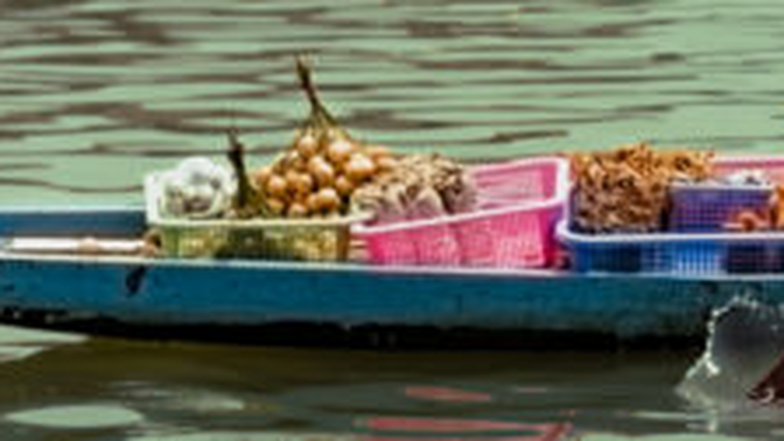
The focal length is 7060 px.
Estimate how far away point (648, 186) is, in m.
16.094
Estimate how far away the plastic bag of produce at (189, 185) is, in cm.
1640.6
